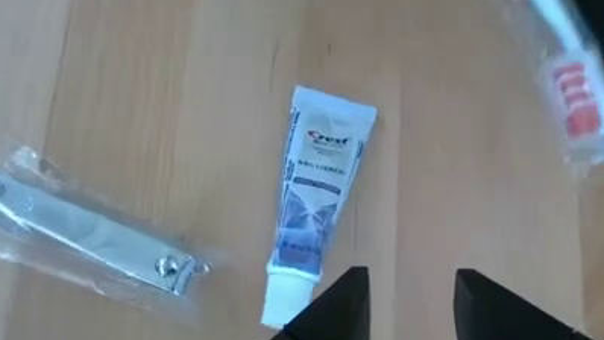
Guess how far the surface at (490, 307) is from the lens.
[a] 5 cm [b] 8 cm
b
Is it the case that the surface at (217, 43) lies farther from the camera than the surface at (486, 299)?
[a] No [b] Yes
b
From this vantage point, how far off is the surface at (257, 213)?
[a] 20 cm [b] 43 cm
a
From the viewpoint of this shot, is the surface at (46, 117) under 50 cm away?
[a] Yes [b] No
a
